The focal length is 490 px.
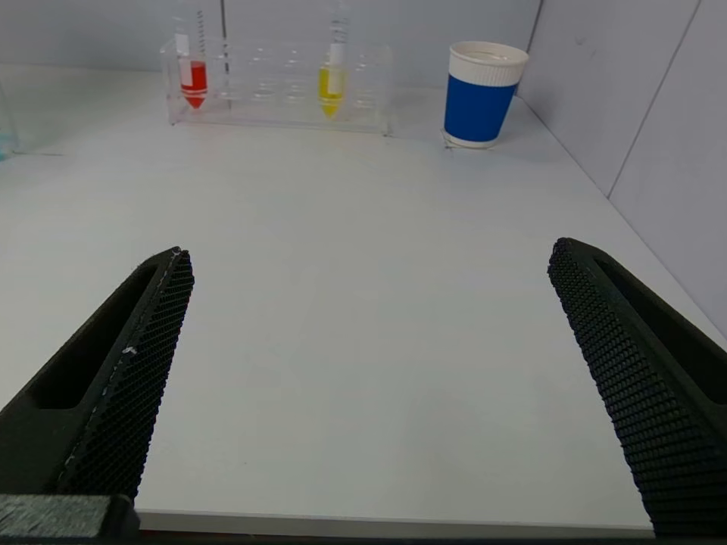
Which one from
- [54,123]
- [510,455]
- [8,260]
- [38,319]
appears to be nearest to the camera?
[510,455]

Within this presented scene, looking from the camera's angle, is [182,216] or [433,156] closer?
[182,216]

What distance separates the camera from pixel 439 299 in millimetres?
330

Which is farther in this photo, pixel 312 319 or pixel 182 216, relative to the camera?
pixel 182 216

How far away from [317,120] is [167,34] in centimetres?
26.6

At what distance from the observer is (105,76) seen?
0.622 m

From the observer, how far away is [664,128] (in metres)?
0.397

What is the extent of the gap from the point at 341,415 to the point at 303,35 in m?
0.548

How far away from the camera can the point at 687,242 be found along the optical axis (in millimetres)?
368

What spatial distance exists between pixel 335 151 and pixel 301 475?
0.347 meters

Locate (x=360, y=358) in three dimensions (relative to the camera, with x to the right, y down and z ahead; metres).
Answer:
(-0.002, 0.049, 0.281)

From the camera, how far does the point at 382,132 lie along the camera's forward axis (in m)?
0.542

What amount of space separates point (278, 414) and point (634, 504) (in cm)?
17.0

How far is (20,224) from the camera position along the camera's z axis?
1.154 ft

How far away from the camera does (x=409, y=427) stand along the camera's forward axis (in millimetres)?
248

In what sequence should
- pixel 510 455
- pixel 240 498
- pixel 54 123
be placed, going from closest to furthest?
pixel 240 498, pixel 510 455, pixel 54 123

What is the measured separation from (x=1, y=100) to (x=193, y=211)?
0.709ft

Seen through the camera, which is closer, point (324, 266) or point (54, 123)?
point (324, 266)

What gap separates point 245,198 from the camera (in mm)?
408

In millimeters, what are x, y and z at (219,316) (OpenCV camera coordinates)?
(-89, 27, 297)

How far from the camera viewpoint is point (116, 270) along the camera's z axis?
320mm

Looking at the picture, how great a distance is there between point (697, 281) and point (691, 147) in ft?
0.319

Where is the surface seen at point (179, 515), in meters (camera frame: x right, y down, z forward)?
(-0.078, 0.103, 0.202)
